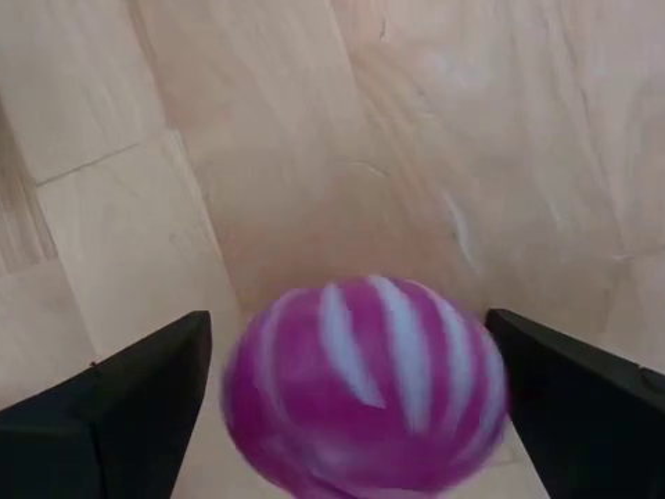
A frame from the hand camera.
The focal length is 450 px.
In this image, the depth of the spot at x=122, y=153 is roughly 11.8 centimetres.
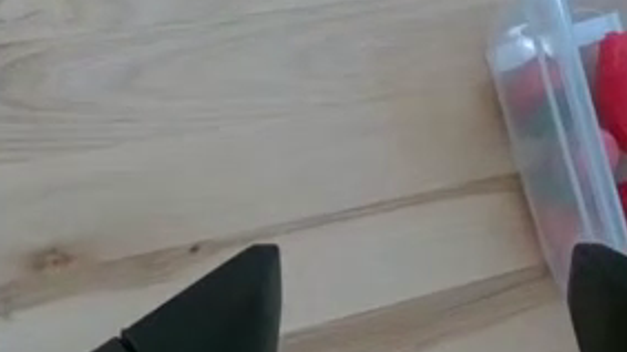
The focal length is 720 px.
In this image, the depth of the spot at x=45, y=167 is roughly 29.5 centimetres.
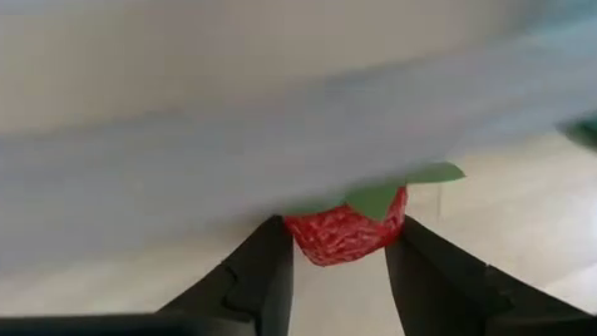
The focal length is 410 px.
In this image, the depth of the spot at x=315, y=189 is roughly 10.9 centimetres.
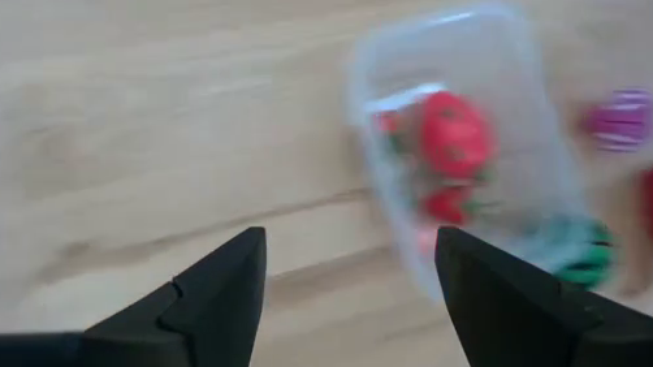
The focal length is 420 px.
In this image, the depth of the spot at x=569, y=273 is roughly 30.8 centimetres.
